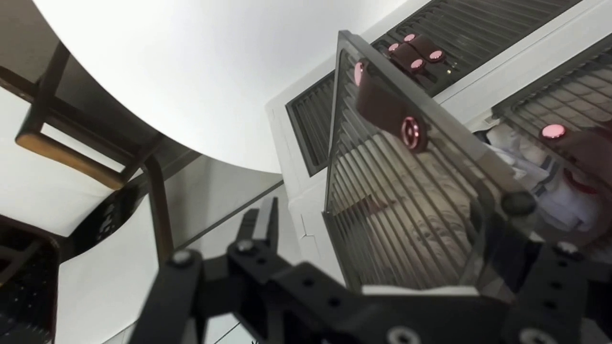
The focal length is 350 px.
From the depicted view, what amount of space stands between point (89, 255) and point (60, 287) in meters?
0.128

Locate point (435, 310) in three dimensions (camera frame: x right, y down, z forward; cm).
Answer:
(3.3, 3.5, 9.0)

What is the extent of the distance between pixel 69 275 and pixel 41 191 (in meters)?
0.286

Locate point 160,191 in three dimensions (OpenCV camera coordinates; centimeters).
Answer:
(-44.6, 5.6, 107.5)

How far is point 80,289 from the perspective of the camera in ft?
3.521

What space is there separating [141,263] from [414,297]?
102.1 centimetres

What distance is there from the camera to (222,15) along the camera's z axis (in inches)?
21.41

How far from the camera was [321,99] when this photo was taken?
1.798 feet

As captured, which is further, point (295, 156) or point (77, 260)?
point (77, 260)

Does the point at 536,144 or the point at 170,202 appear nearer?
the point at 536,144

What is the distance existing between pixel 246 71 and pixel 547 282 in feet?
1.881

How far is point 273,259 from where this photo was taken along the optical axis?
11.0cm

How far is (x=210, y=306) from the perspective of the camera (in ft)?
0.364

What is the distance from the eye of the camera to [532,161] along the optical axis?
13.81 inches

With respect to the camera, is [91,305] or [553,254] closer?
[553,254]

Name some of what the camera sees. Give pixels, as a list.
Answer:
- door (382, 160)

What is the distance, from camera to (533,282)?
9.2 cm

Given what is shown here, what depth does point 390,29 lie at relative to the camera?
0.563 metres
